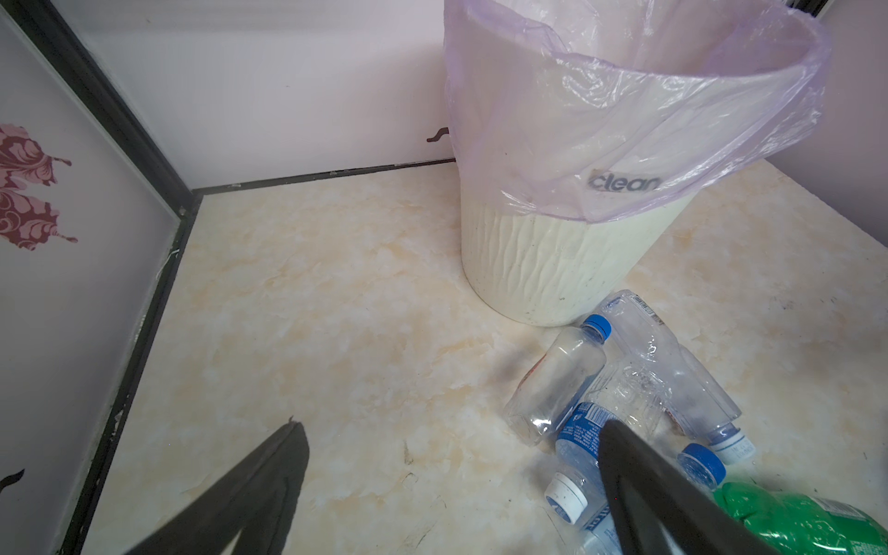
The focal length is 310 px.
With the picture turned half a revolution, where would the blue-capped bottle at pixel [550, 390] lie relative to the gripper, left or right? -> Left
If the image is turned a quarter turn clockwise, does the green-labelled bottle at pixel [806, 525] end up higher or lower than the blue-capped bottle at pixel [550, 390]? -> Lower
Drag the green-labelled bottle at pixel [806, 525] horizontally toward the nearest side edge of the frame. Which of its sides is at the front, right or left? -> Right
